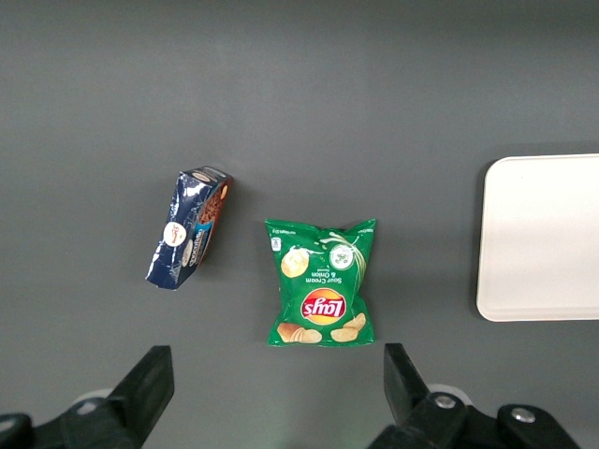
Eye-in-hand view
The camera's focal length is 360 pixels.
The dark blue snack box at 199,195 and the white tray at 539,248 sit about 20 inches from each other.
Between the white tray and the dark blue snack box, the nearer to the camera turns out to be the dark blue snack box.
